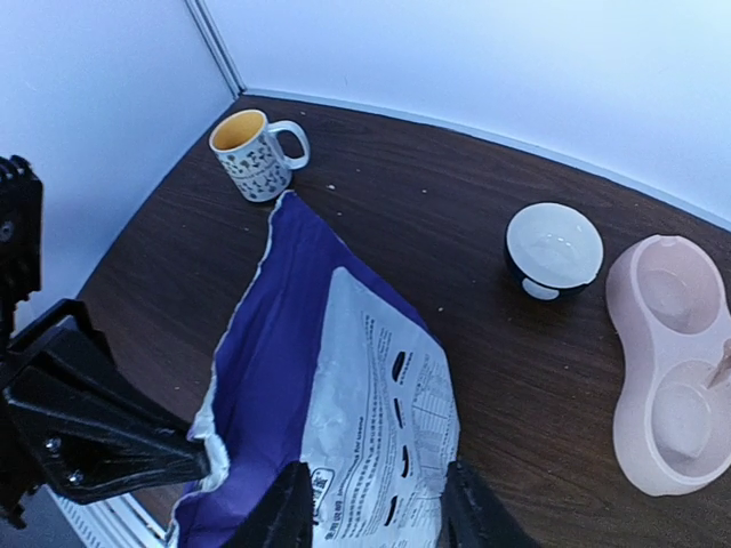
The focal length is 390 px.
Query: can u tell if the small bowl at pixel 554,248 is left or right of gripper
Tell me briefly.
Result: right
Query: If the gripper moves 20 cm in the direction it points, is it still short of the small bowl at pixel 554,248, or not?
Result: yes
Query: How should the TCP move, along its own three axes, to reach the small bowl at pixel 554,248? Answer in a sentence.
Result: It's 21.5 cm right, 5.9 cm down and 34.0 cm forward in the gripper's frame.
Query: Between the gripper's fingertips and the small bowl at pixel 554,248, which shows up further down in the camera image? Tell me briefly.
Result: In the camera image, the gripper's fingertips appear further down.
